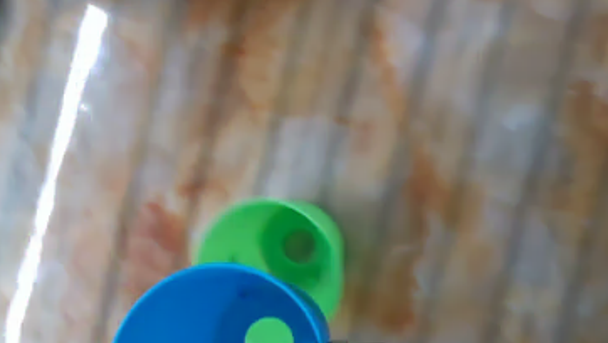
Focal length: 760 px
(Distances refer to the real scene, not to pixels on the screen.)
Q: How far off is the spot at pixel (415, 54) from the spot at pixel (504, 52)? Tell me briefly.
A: Around 2.1 inches.
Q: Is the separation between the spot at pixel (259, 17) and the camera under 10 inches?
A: No.
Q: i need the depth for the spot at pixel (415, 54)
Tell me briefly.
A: Estimated at 17.9 inches.
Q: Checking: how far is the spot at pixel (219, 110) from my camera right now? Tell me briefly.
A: 18.8 inches, roughly.
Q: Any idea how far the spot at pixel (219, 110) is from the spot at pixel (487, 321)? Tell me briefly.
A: 8.3 inches or so.
